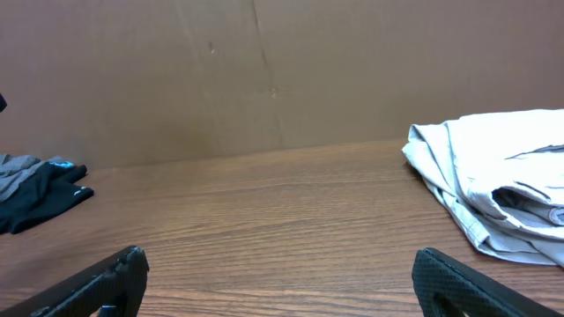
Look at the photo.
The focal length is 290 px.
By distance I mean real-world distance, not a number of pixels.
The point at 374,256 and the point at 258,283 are 137 mm apart.
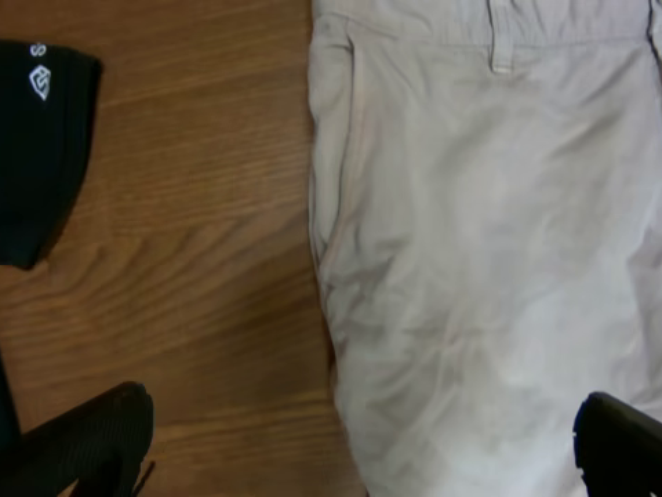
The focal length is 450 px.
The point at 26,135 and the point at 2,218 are 55 mm apart.
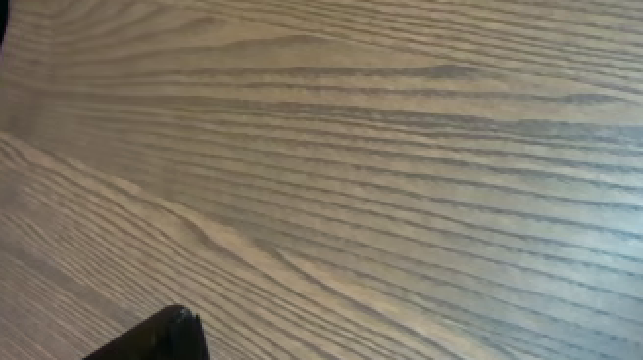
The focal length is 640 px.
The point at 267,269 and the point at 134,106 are 162 mm apart.
